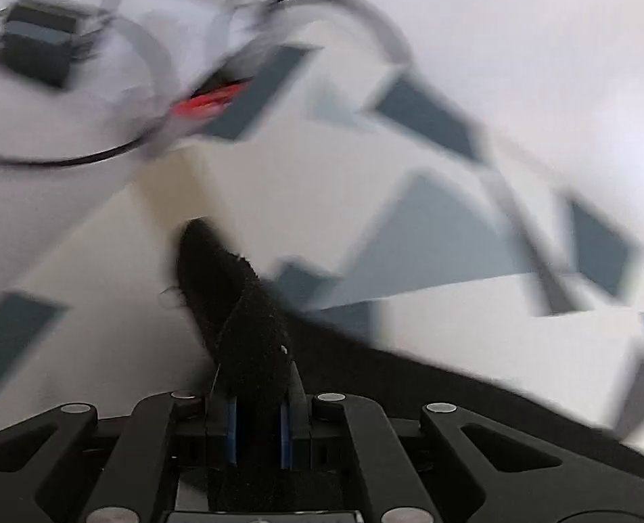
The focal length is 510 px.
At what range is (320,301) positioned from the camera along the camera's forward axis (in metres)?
0.257

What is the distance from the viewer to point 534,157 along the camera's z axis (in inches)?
16.94

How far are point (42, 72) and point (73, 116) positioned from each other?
0.049 meters

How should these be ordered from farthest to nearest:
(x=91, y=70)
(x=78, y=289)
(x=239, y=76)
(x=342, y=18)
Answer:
(x=342, y=18) > (x=239, y=76) > (x=91, y=70) > (x=78, y=289)

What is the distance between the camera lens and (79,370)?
182 mm

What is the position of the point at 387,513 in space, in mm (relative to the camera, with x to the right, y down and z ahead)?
(10, 34, 63)

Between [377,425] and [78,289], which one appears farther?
[78,289]

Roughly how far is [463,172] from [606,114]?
156 mm

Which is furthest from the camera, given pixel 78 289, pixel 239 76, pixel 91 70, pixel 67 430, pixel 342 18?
pixel 342 18

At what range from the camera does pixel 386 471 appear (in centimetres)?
7.4

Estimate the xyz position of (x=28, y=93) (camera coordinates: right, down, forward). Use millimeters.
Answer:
(-181, -106, 265)

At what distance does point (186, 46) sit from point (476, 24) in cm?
23.8

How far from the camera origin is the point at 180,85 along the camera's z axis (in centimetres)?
33.9

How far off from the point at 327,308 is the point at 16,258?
0.151m

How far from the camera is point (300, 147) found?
0.327m

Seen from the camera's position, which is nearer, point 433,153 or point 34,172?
point 34,172

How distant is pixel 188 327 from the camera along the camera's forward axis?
22.0 cm

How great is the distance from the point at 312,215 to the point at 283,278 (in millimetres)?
51

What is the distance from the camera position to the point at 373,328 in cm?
25.6

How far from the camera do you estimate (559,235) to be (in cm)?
37.8

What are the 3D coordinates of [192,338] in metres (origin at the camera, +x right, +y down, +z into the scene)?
(-0.057, 0.034, 0.218)

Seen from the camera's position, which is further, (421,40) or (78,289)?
(421,40)

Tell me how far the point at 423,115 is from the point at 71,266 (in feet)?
1.014
